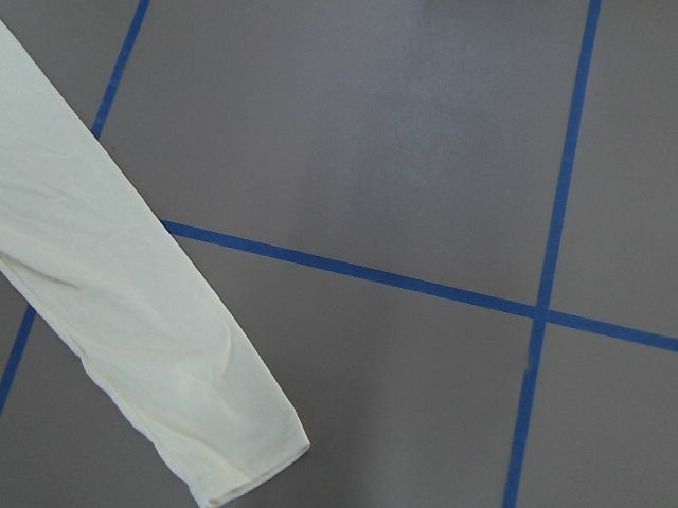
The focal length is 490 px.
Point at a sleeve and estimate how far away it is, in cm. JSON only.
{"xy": [88, 253], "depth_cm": 41.0}
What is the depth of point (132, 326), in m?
0.396
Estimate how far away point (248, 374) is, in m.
0.382
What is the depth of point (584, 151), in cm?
40.3
